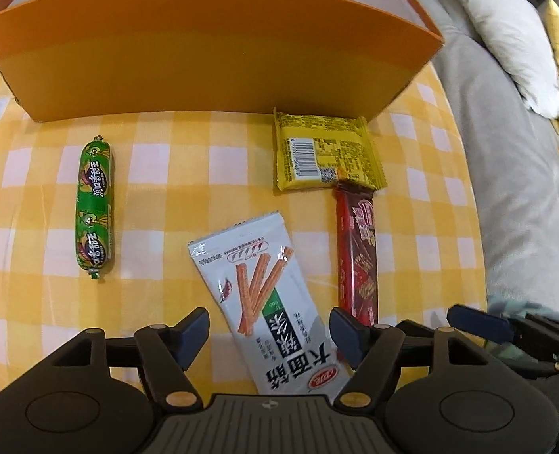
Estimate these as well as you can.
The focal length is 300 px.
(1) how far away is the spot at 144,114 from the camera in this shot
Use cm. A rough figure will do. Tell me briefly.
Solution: Somewhere near 19 centimetres.
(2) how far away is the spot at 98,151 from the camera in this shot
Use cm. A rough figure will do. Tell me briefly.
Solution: Somewhere near 16 centimetres.
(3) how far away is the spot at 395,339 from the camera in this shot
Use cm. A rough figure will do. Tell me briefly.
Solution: Somewhere near 9 centimetres.
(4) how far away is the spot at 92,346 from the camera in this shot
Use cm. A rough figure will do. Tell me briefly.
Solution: Somewhere near 7 centimetres.
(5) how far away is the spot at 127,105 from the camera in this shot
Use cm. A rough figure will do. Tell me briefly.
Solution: Somewhere near 18 centimetres.
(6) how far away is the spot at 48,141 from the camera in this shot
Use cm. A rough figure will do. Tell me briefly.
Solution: Somewhere near 17 centimetres.
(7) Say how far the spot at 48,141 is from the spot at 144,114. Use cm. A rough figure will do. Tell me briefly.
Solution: approx 8 centimetres
